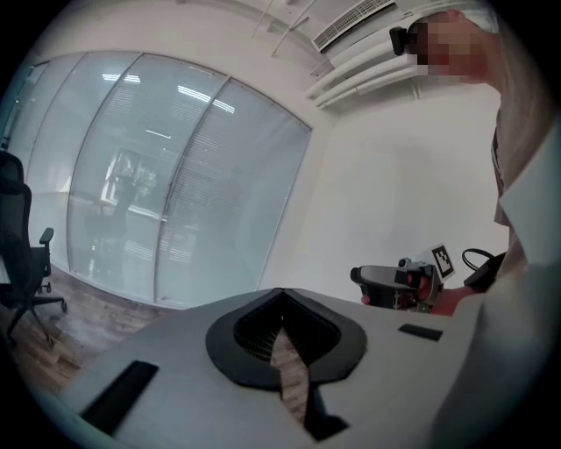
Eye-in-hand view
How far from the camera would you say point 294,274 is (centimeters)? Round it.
151 cm
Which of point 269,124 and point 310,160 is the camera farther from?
Point 310,160
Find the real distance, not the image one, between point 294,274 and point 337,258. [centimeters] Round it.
57 cm
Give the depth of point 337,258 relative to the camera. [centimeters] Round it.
116 cm
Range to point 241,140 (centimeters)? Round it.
111 cm
